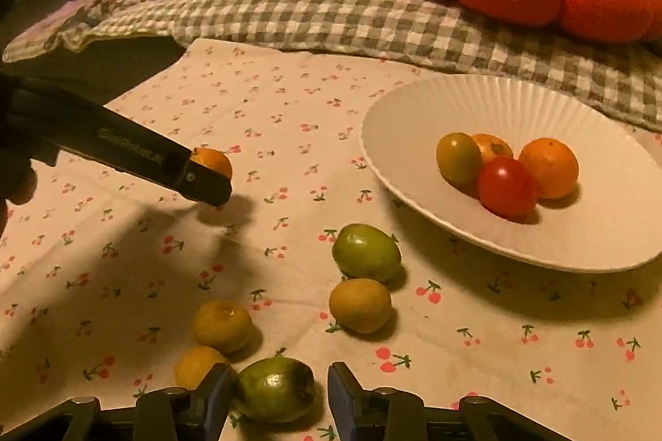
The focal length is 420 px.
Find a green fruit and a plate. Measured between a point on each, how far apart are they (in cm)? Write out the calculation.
Green fruit: at (364, 251), depth ≈ 20.3 cm
Plate: at (617, 224), depth ≈ 18.6 cm
Difference in the image plane ≈ 15.9 cm
Depth difference = 20.3 - 18.6 = 1.7 cm
Distance = √(difference in the image plane² + depth difference²) = √(15.9² + 1.7²) = 16.0 cm
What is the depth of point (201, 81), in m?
0.440
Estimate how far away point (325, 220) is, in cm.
24.9
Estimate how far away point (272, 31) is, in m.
0.460
